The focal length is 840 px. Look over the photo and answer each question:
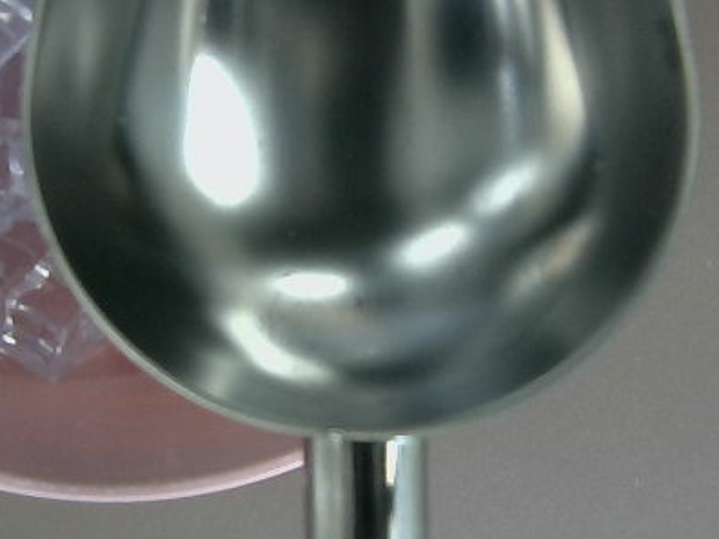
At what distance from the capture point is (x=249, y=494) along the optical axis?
0.27 meters

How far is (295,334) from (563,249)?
0.159ft

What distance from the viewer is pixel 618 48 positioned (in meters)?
0.15

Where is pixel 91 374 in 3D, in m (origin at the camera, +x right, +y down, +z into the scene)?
(-0.067, 0.026, 0.207)

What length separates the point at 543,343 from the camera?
0.14 meters

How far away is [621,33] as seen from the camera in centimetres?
15.1

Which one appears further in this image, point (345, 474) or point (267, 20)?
point (267, 20)

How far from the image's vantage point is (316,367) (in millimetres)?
133

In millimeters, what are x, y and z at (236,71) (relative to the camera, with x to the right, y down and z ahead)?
(-21, -35, 144)

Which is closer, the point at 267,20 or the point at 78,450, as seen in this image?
the point at 267,20

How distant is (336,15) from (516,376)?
6.9 centimetres

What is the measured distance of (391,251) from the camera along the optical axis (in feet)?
0.47

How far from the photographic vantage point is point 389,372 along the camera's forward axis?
134mm

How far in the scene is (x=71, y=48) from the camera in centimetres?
13.0

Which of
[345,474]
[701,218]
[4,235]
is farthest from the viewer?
[701,218]

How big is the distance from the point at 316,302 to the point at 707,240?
200 millimetres

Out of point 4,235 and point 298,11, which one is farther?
point 4,235

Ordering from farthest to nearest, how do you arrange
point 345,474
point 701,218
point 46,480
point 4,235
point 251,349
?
point 701,218 > point 4,235 > point 46,480 > point 251,349 > point 345,474

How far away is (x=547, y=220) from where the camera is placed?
0.15 meters

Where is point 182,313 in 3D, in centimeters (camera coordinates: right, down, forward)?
(-2.8, 0.7, 13.3)

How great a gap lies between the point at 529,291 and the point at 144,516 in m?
0.17

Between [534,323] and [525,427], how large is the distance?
0.16 metres
